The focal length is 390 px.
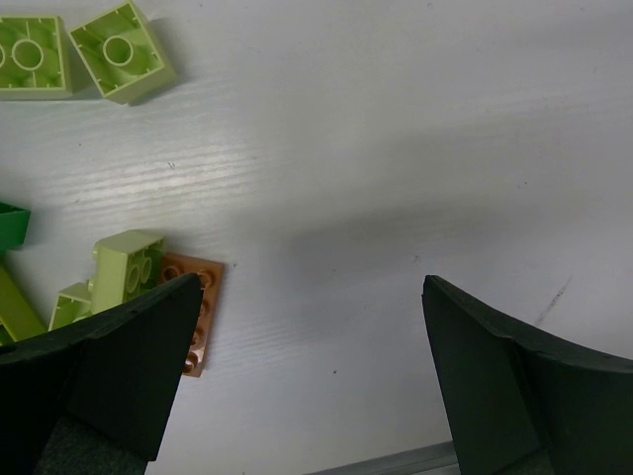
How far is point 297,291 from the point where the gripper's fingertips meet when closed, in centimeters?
6.9

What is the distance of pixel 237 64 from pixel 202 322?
13.5 centimetres

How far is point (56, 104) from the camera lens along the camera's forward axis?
0.192 metres

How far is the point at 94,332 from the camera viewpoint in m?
0.088

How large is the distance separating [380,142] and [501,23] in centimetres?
9.0

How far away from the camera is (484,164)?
21.3cm

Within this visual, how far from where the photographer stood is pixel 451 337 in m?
0.116

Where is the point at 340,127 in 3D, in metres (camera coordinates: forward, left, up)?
(0.204, -0.008, 0.057)

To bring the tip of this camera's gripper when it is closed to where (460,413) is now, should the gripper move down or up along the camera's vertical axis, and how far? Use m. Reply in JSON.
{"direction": "down", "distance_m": 0.031}

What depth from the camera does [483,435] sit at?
0.093 meters

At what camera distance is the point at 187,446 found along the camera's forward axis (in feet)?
0.740

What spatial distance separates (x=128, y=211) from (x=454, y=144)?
0.178 metres

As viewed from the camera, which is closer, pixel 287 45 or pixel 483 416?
pixel 483 416

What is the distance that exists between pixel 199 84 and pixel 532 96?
178mm

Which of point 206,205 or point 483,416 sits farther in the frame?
point 206,205

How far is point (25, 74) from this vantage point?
176mm

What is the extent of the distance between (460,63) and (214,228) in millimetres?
157

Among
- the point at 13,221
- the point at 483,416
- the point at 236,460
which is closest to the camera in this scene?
the point at 483,416

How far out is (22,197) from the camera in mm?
198

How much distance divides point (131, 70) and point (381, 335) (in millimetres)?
187

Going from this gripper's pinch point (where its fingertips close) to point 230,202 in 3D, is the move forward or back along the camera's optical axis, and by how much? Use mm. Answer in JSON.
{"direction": "forward", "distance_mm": 57}

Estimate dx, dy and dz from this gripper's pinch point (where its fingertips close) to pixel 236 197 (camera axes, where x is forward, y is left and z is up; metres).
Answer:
(0.057, 0.041, 0.039)

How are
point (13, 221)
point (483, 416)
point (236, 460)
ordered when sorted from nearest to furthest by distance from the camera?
point (483, 416)
point (13, 221)
point (236, 460)

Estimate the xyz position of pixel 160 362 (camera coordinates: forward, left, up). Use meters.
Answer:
(0.115, 0.049, -0.038)

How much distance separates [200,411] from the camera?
22.3cm

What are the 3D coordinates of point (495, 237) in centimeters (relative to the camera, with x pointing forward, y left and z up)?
(22.0, -9.6, -0.1)
